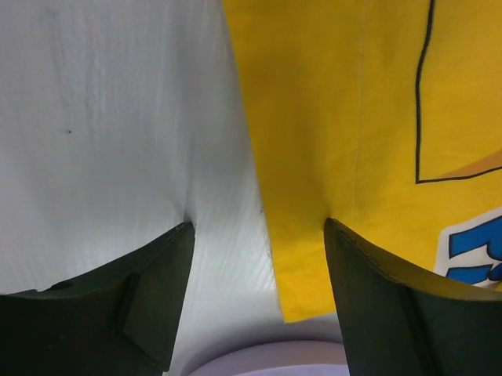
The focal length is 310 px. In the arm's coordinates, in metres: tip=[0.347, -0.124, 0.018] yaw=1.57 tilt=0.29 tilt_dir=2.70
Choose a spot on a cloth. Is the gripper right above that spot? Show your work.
Cloth: at (372, 98)
Going straight down, the gripper lands at: (256, 224)
Offset right in the image ≈ 0.045 m
Offset up in the image ≈ 0.062 m
Image right, in the arm's axes = (cos(yaw), sin(yaw)) = (cos(1.57), sin(1.57)) = (0.001, 1.000)
Image up, in the arm's axes = (-sin(yaw), cos(yaw)) = (-1.000, 0.001)
Move = offset right × image right + offset up × image up = 0.045 × (0.001, 1.000) + 0.062 × (-1.000, 0.001) = (-0.062, 0.045) m
Target = tip + move = (0.347, -0.124) + (-0.062, 0.045) = (0.285, -0.079) m
Distance to move = √((-0.062)² + 0.045²) = 0.077 m
Lined up (within 0.02 m)? 0.077 ≥ 0.02, so no
